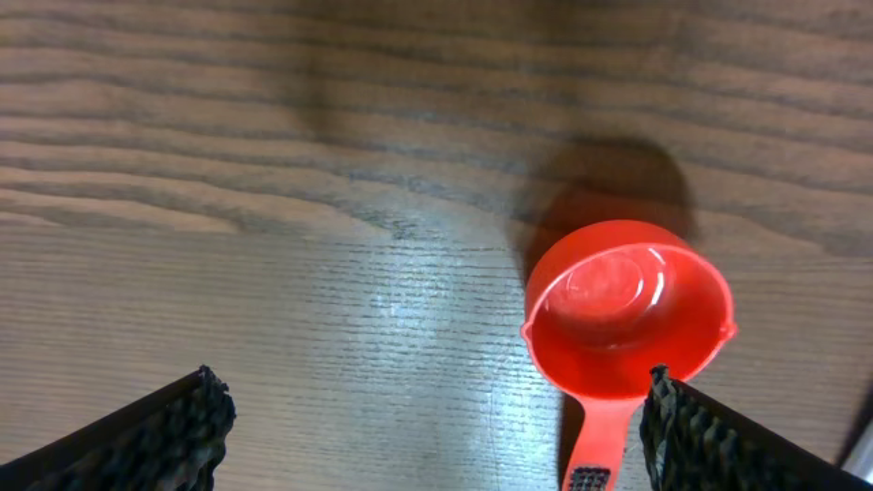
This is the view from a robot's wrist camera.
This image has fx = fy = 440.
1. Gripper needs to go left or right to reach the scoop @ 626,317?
Right
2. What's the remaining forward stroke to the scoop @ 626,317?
7.0 centimeters
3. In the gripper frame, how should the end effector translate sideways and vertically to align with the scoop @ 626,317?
Right by 7.3 centimeters, down by 2.7 centimeters
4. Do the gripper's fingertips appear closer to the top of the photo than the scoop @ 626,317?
No
